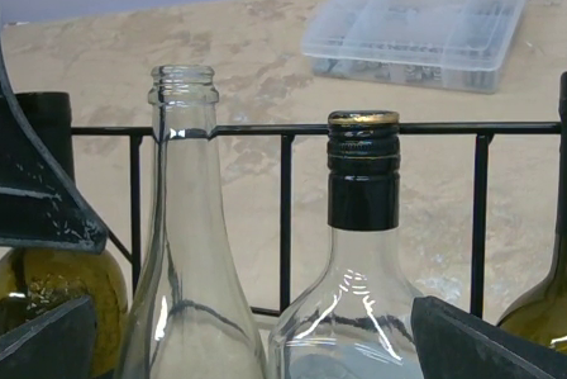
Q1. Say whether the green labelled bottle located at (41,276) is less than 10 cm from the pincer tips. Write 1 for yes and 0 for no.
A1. 0

